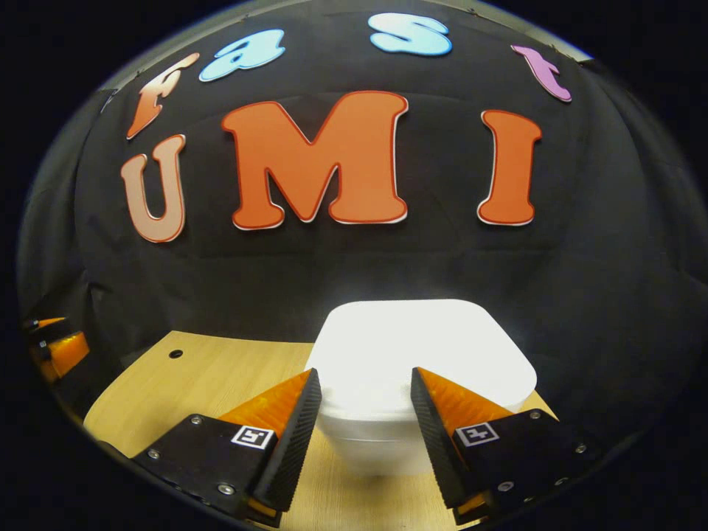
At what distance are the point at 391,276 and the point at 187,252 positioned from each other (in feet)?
1.726

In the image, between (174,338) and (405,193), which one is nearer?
(405,193)

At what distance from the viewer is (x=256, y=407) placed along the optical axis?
93mm

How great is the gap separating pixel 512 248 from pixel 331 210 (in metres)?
0.428

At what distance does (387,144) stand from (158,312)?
86.2cm

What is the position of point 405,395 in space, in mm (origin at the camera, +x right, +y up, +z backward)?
(37, -107, -145)

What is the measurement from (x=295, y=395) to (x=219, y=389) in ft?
1.579

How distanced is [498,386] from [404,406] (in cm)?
7.9

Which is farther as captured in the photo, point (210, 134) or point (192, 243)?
point (192, 243)

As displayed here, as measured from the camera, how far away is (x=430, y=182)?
0.429 meters

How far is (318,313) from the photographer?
57.3 cm

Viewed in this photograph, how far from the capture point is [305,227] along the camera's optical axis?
1.581 ft

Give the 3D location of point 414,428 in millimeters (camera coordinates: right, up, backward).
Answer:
(43, -132, -127)

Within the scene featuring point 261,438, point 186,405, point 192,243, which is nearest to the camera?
point 261,438

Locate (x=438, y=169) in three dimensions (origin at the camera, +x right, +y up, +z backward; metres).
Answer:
(0.167, 0.218, -0.416)

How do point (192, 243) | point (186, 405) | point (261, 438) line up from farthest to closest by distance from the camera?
point (192, 243) → point (186, 405) → point (261, 438)

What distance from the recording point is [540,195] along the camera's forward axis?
16.03 inches

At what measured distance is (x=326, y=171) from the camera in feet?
1.402

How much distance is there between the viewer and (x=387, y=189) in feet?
1.443

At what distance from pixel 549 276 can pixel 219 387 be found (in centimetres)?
89.7

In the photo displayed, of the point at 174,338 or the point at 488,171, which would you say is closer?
the point at 488,171

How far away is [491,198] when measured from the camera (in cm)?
42.7

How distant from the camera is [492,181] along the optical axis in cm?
41.3
